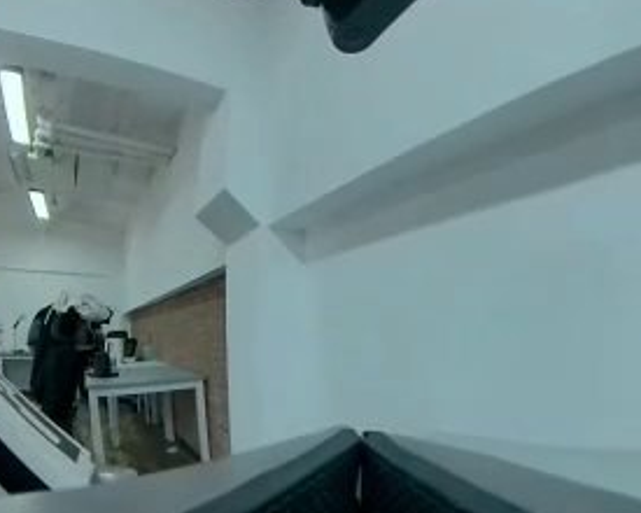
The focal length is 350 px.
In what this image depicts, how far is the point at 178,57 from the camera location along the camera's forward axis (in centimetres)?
145.6

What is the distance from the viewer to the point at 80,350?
1.658 meters

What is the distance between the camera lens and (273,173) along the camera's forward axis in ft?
4.850

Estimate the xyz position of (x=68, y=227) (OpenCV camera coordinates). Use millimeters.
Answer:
(-4626, -530, 5921)

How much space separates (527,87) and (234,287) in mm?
1400

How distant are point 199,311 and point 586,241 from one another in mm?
2716

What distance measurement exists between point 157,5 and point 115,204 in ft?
15.871

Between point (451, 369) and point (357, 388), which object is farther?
point (357, 388)

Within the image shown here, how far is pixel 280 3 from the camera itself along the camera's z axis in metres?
1.676

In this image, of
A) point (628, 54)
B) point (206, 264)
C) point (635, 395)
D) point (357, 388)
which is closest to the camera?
point (628, 54)

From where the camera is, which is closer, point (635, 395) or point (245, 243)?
point (635, 395)

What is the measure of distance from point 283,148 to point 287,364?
0.881 meters

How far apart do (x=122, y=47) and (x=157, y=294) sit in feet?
8.712

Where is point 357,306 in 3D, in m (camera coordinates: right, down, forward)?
(0.131, 0.179, 1.240)

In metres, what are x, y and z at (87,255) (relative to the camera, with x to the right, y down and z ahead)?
(-4.308, -0.028, 6.070)

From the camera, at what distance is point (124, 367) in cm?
309.6

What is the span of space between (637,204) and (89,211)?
6.984 meters

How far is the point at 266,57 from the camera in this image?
1.704 m

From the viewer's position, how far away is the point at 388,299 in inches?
44.11

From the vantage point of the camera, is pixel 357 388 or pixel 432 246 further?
pixel 357 388

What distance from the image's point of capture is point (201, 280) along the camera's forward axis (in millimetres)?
2524

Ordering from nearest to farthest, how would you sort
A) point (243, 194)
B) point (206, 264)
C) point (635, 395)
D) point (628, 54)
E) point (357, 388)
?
1. point (628, 54)
2. point (635, 395)
3. point (357, 388)
4. point (243, 194)
5. point (206, 264)

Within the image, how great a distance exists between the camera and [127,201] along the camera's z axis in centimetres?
546.5
